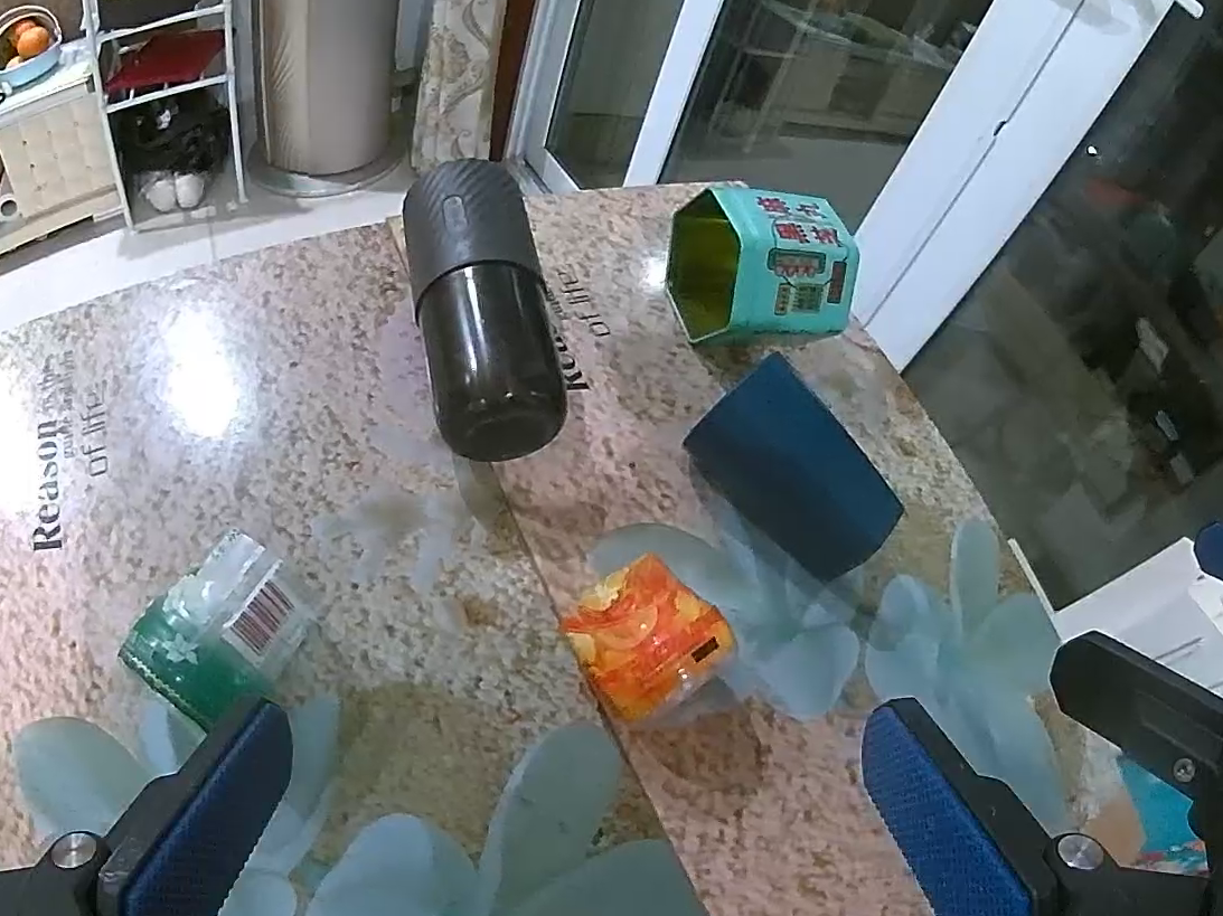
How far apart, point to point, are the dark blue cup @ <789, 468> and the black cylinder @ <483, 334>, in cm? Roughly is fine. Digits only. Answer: 17
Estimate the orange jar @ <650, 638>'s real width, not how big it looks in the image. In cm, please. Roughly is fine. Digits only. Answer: 6
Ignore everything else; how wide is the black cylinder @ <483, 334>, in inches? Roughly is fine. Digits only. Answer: 3
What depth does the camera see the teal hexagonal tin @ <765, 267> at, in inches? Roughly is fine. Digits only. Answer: 15
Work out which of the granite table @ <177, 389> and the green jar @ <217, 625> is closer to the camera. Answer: green jar
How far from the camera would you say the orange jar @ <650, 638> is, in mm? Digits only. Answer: 276
